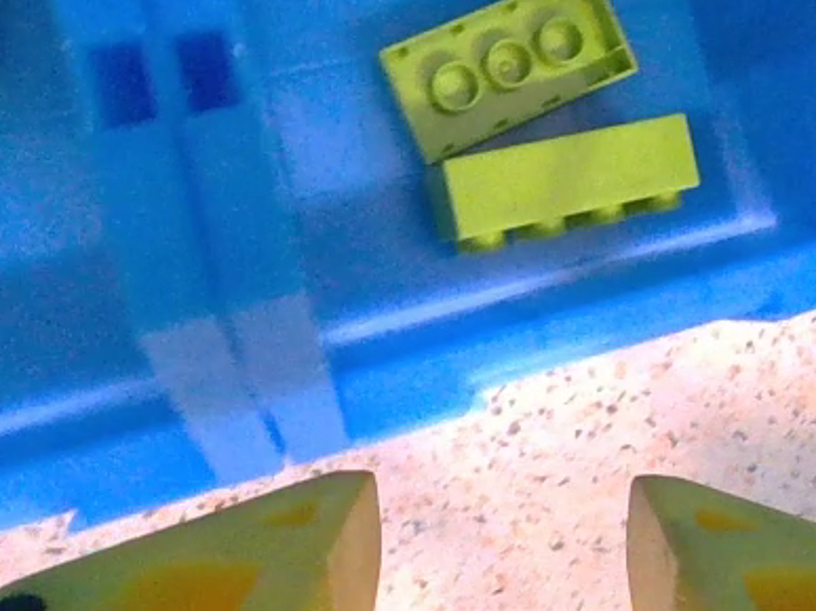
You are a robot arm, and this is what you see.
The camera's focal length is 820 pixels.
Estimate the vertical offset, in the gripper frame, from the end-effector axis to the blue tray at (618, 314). Down: 27 millimetres.
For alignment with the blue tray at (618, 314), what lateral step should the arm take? Right: 25 millimetres.
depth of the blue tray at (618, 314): 179 millimetres.
